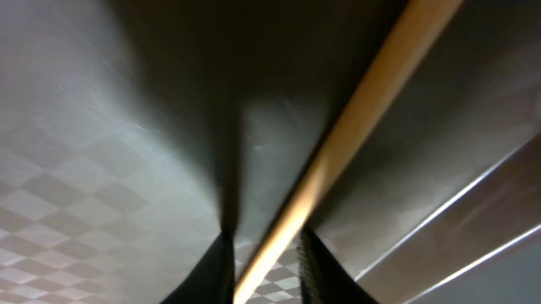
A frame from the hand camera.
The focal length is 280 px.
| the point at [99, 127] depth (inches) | 2.4 |
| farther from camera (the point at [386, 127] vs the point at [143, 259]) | point at [143, 259] |
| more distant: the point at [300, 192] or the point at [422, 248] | point at [422, 248] |
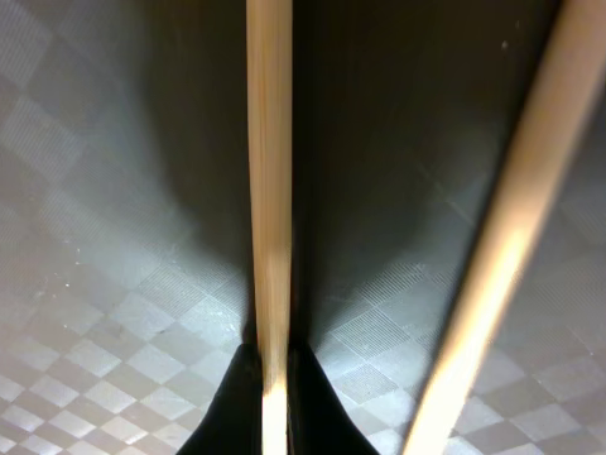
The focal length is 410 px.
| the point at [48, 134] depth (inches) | 2.7 |
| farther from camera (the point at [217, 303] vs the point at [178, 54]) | point at [217, 303] |
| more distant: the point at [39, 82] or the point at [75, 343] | point at [75, 343] |
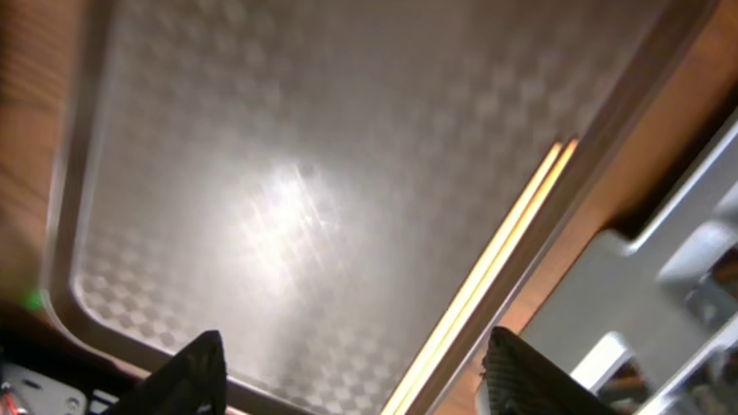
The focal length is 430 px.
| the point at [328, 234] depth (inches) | 11.0 |
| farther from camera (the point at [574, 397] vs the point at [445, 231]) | point at [445, 231] |
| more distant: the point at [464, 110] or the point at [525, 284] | point at [525, 284] |
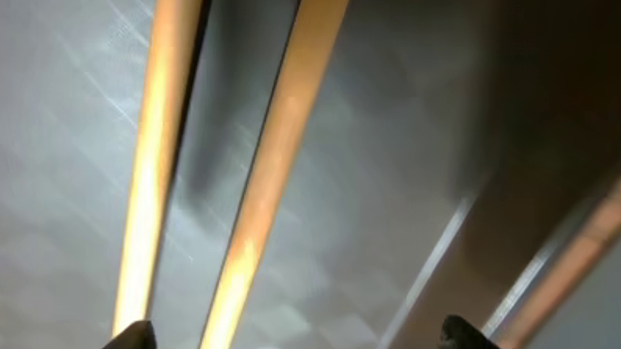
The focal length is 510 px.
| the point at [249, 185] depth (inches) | 4.1 |
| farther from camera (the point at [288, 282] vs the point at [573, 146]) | point at [288, 282] |
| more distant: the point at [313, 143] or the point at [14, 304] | point at [14, 304] |
